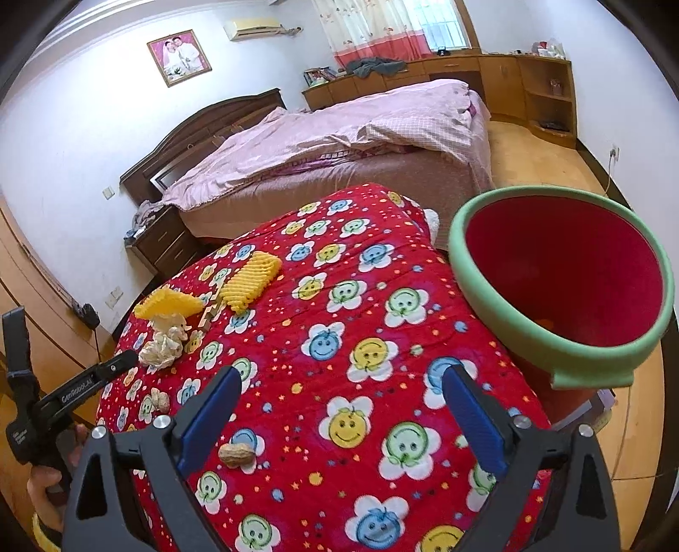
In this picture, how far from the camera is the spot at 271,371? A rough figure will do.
The spot at 271,371 is at a depth of 8 in.
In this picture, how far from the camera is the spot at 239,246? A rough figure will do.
The spot at 239,246 is at a depth of 16 in.
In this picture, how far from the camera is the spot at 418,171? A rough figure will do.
The spot at 418,171 is at a depth of 27 in.
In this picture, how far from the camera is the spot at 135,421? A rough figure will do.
The spot at 135,421 is at a depth of 9 in.
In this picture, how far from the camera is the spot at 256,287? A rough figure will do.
The spot at 256,287 is at a depth of 11 in.
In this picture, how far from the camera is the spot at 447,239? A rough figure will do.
The spot at 447,239 is at a depth of 31 in.
